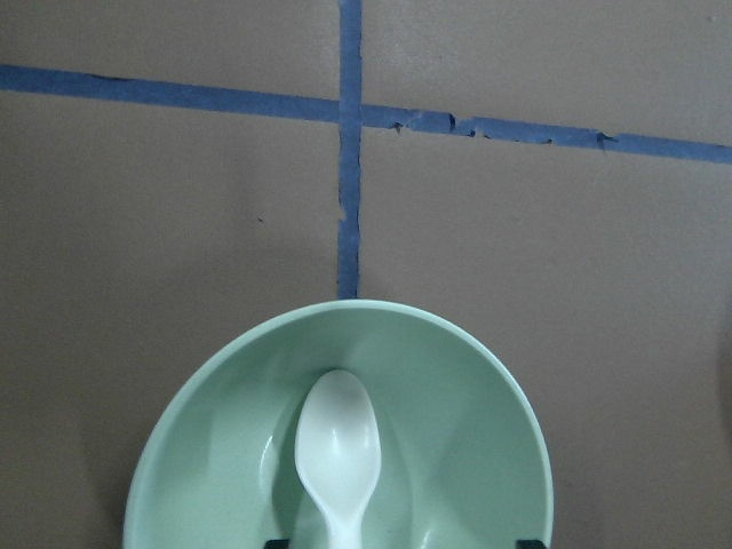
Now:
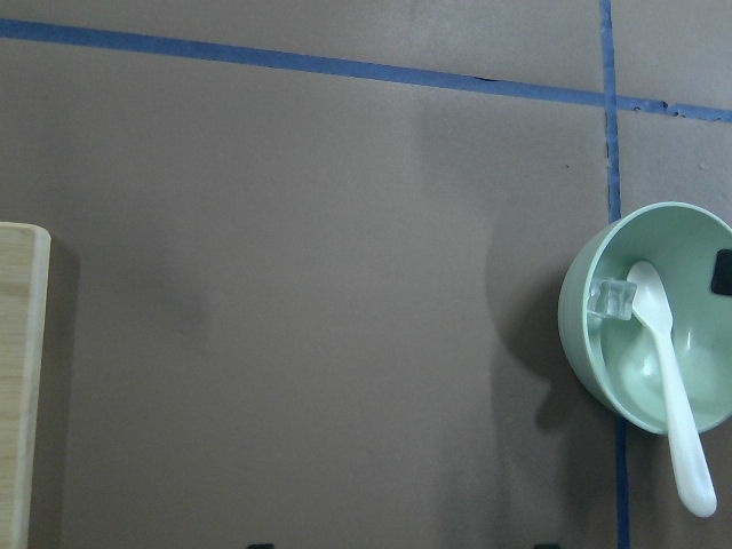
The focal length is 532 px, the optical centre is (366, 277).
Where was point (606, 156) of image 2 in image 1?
[337, 201]
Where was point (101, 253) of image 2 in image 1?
out of view
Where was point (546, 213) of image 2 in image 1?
[212, 297]
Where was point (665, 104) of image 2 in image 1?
[452, 118]
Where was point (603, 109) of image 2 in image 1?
[336, 126]
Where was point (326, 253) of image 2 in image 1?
out of view
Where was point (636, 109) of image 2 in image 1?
[397, 126]
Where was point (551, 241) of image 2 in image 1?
[220, 344]
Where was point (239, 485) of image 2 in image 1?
out of view
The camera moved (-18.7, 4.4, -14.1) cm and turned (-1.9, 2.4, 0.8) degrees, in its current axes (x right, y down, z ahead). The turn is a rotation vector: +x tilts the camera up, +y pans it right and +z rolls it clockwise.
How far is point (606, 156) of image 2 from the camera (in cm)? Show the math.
Match in image 1: (337, 201)
Lens distortion: small
With the camera's turn undone = (337, 201) rotated by (1.9, -2.4, -0.8) degrees = (313, 183)
Shift in x = 313 - 606 = -293 px
Pixels from centre = 313 - 366 = -53 px
Depth = (focal length * move right - pixels from centre * move ahead) / shift = (532 * (-18.7) - (-53) * (-14.1)) / (-293) = (-9948.4 - 747.3) / (-293) = -10695.7 / (-293) = 36.5 cm
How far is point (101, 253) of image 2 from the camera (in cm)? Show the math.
Match in image 1: out of view, so can't triangulate
Depth ~ 27.4 cm
